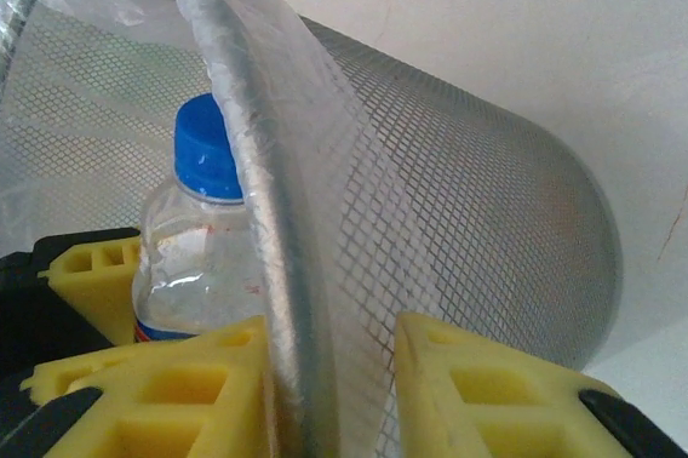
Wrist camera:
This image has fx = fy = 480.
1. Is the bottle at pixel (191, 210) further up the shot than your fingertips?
Yes.
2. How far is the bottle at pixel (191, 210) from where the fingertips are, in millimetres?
58 millimetres in a straight line.
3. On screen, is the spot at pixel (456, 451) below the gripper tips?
Yes.
